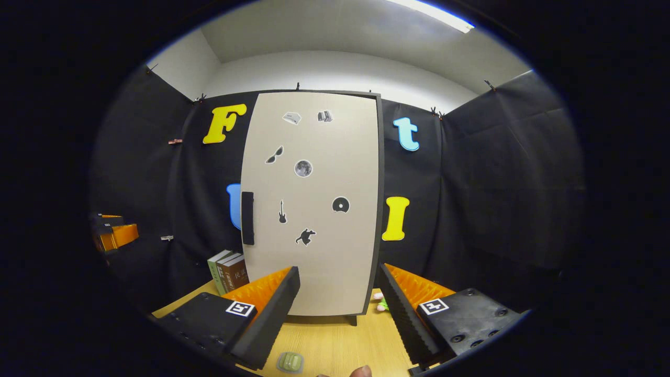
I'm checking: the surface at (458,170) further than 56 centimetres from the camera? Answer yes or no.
yes
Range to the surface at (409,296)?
8.3 centimetres
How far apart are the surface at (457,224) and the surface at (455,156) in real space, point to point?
49.1 centimetres
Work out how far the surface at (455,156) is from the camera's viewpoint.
86.2 centimetres
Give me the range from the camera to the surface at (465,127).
74.9 centimetres
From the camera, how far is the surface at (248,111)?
75.2 centimetres
